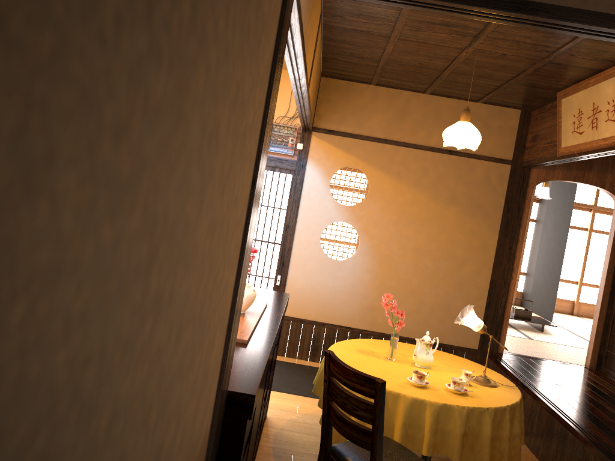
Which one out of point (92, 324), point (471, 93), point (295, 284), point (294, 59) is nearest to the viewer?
point (92, 324)

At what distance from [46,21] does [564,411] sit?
15.1 ft

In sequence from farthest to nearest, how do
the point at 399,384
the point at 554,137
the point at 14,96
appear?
the point at 554,137
the point at 399,384
the point at 14,96

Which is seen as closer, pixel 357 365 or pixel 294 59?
pixel 294 59

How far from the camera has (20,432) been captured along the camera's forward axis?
48 cm

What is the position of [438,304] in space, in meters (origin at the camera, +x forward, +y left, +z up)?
(5.70, -1.41, -0.96)

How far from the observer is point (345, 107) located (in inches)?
223

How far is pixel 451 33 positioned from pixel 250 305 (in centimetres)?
236

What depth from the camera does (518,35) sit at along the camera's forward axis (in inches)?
142

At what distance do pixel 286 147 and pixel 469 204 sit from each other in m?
2.04

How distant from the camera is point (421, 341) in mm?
3693

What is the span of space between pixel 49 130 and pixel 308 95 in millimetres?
3508

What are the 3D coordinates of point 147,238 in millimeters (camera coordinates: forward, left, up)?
(748, 225, -32)

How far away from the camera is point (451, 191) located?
567cm

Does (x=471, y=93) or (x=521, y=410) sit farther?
(x=471, y=93)

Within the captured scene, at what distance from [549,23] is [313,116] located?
12.8ft

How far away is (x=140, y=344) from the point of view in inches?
31.7

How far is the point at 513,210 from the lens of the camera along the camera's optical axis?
5650 mm

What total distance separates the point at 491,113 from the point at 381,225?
5.48 feet

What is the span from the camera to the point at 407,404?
3.06 meters

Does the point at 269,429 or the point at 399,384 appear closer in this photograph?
the point at 399,384

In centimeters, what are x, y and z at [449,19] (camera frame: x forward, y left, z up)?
(352, -94, 130)

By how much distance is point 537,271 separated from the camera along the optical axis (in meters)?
9.42
